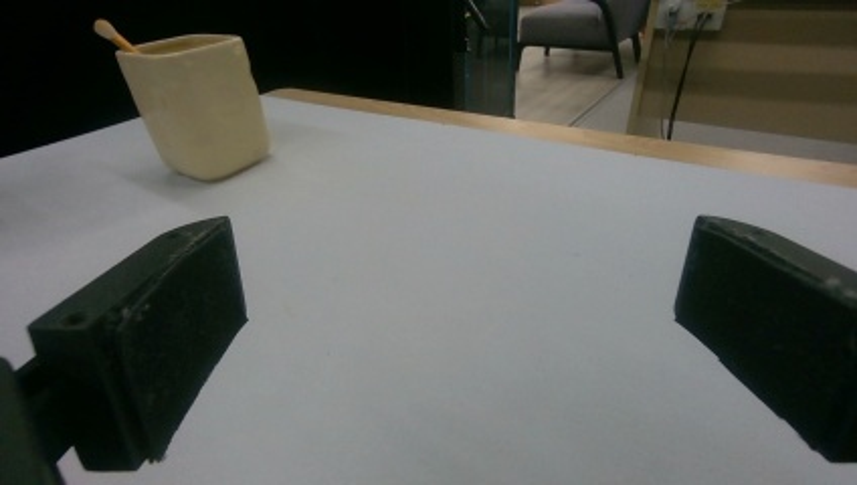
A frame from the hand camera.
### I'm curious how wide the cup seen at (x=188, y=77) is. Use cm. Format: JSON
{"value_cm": 10.0}

